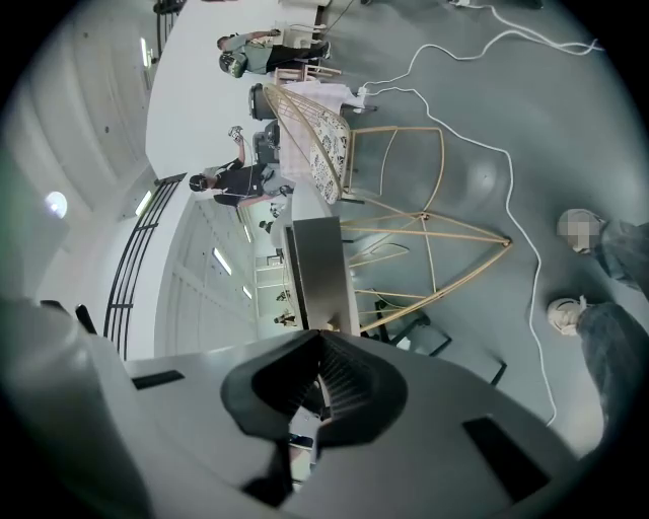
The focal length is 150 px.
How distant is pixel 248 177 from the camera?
1.346m

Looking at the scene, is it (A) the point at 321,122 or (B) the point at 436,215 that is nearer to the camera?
(A) the point at 321,122

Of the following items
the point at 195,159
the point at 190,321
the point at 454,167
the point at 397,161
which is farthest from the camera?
the point at 195,159

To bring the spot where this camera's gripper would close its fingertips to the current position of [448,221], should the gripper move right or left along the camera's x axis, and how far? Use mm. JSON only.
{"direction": "right", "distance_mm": 571}

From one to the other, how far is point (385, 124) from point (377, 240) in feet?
2.663

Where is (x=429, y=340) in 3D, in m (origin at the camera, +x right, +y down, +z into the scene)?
(0.636, 0.499, 0.741)

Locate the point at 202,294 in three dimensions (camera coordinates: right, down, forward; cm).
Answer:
(-255.6, 80.3, 271.3)

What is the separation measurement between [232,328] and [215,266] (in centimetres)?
189.1

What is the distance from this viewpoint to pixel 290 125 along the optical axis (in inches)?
30.38

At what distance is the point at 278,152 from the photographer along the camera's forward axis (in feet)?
7.272

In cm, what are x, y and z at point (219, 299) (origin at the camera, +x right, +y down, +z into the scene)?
(-252.0, 104.7, 325.7)

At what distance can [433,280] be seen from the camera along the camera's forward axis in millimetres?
673

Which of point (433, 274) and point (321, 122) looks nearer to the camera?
point (321, 122)

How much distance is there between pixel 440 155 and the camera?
0.515m

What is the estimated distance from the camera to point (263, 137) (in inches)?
84.97

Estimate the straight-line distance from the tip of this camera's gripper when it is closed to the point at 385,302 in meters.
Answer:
1.147

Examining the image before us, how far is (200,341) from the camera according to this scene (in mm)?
2220

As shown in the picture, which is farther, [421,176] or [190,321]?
[190,321]

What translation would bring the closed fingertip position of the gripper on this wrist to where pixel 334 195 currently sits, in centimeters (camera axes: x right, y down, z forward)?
(5.5, -32.0, 52.8)

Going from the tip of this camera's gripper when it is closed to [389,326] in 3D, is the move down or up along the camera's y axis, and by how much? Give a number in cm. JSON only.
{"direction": "down", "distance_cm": 51.9}

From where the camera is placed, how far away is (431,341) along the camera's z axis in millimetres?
724

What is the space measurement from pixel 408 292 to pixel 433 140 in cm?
85.5

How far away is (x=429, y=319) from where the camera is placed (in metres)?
0.736

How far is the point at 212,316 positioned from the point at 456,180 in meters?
4.295

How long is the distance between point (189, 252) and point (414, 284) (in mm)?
3576

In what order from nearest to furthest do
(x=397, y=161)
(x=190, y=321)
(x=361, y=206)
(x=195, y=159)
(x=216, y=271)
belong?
1. (x=397, y=161)
2. (x=361, y=206)
3. (x=190, y=321)
4. (x=195, y=159)
5. (x=216, y=271)

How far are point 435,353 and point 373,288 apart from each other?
0.742 metres
